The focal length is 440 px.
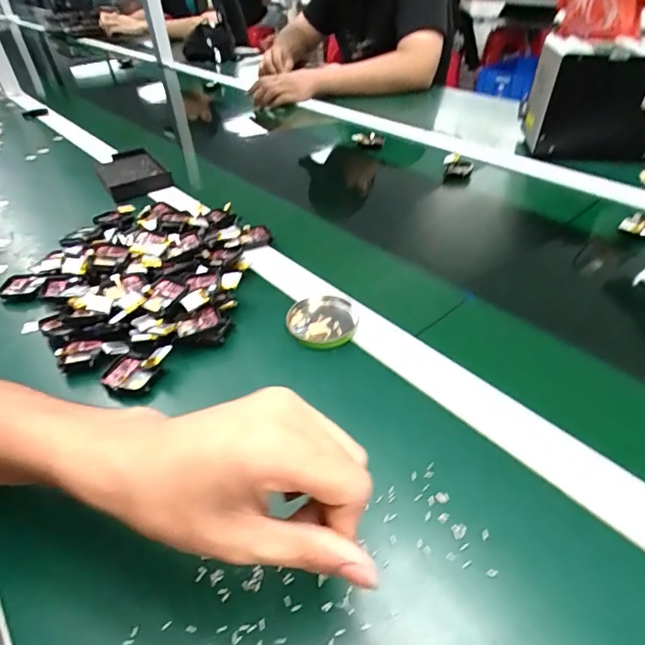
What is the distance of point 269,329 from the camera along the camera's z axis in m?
0.414

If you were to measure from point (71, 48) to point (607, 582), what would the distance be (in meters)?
2.104

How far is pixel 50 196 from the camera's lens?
0.869 meters

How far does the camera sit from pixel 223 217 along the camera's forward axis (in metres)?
0.555

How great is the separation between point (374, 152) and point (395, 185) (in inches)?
31.62

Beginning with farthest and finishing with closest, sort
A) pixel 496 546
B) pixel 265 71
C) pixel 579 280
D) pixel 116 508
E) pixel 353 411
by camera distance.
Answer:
pixel 265 71, pixel 579 280, pixel 353 411, pixel 496 546, pixel 116 508

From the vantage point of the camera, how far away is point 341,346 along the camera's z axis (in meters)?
0.399

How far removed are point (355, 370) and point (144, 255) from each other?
0.826ft

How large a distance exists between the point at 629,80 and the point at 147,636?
0.843 m

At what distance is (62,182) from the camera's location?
855mm

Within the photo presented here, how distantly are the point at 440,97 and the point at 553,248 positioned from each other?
0.536 m

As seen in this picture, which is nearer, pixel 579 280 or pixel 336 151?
pixel 579 280

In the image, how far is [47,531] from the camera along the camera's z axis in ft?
0.994

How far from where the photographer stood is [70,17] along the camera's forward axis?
172.8cm

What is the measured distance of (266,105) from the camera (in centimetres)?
96.3

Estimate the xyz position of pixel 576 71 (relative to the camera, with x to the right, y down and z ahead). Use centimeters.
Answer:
(35.6, -35.2, 62.3)

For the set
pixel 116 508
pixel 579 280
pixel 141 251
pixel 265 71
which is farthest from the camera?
pixel 265 71

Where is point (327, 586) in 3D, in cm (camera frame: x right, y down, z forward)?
(0.3, 15.0, 25.3)

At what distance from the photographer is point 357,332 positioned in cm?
40.7

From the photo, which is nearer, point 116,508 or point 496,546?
point 116,508

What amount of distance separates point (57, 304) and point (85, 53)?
1.640 meters

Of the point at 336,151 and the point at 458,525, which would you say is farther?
the point at 336,151

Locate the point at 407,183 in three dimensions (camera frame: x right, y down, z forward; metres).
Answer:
(0.295, -0.483, 1.541)
